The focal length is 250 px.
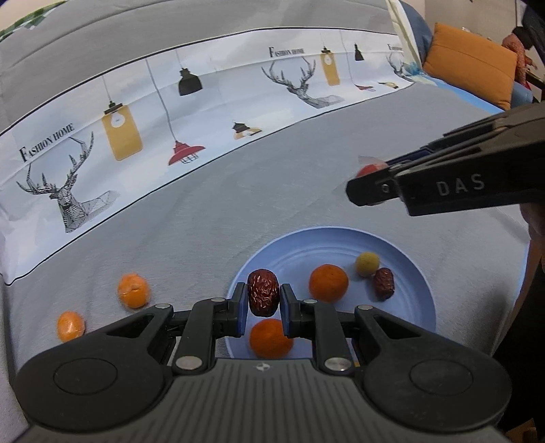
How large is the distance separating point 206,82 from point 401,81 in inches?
30.84

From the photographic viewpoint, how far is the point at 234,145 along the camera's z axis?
474 mm

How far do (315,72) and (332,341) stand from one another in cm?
75.1

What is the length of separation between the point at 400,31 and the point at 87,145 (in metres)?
1.277

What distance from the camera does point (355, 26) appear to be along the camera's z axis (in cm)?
64.1

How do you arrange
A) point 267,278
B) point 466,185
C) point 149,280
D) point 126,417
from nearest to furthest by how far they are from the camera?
point 126,417
point 466,185
point 267,278
point 149,280

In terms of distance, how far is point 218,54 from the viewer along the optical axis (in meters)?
0.469

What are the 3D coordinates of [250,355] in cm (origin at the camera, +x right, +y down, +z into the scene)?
(-1.3, 11.1, 20.0)

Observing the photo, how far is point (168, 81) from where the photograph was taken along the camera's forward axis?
1.428 feet

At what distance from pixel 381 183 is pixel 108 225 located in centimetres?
38.6

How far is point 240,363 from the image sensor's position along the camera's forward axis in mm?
61

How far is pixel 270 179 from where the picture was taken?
0.388 metres

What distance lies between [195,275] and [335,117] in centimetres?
47.1

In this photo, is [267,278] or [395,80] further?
[395,80]

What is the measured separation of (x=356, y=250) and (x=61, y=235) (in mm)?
472

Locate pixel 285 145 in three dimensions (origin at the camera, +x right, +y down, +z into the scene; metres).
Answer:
(0.038, -0.153, 0.456)

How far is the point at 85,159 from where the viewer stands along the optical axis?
0.387 m

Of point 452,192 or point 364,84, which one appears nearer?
point 452,192

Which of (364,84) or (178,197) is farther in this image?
(364,84)

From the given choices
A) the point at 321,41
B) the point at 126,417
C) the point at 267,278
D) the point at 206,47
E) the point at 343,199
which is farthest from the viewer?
the point at 321,41

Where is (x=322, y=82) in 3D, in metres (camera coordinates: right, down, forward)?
(0.171, -0.430, 0.654)

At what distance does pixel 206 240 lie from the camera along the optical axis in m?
0.312

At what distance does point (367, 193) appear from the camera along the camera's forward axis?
0.142m
